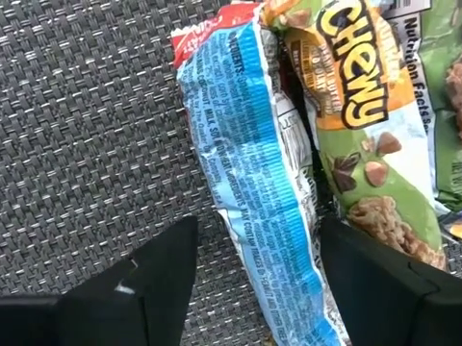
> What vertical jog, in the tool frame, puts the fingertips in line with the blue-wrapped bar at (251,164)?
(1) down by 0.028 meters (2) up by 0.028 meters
(2)
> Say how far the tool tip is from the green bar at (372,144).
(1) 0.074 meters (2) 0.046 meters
(2)
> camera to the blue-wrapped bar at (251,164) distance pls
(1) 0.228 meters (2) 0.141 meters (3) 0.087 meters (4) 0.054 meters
(3)
